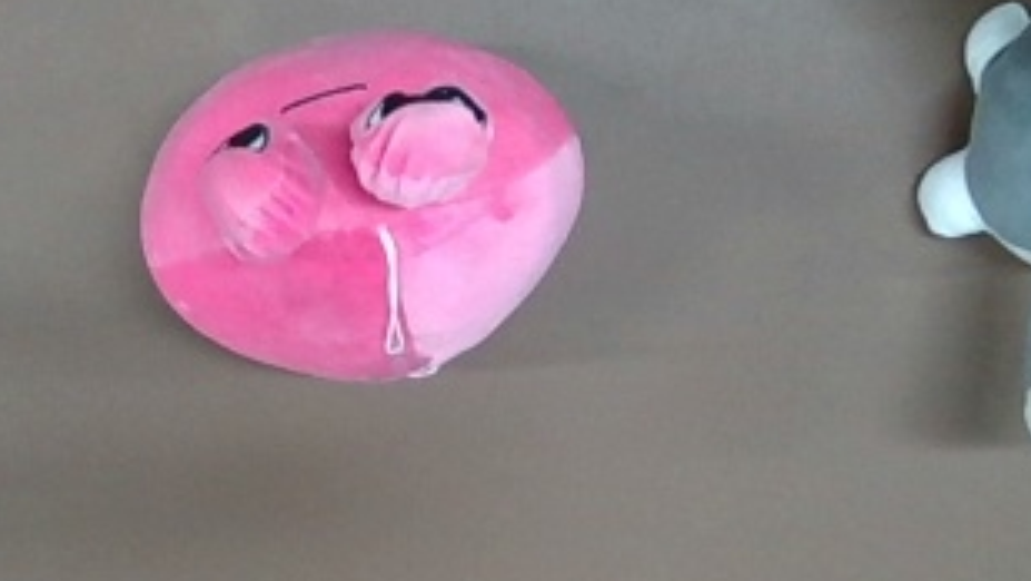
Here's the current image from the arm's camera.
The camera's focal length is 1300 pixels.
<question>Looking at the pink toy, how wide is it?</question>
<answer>Approximately 184mm.</answer>
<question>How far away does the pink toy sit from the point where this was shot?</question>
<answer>Approximately 483mm.</answer>
